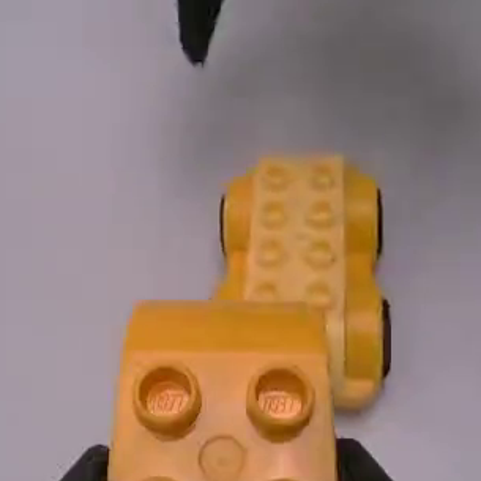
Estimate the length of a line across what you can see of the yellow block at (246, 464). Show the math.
True span: about 3.2 cm
Edges: (109, 464), (335, 464)
Apparent span = 335 - 109 = 226 px
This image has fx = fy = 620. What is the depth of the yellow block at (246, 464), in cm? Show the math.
Depth = focal length * true span / apparent span = 620 * 3.2 / 226 = 8.8 cm
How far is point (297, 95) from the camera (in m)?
0.295
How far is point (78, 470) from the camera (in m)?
0.082
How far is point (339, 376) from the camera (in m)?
0.186
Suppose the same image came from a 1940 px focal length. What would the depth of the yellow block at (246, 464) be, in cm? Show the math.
Depth = focal length * true span / apparent span = 1940 * 3.2 / 226 = 27.5 cm
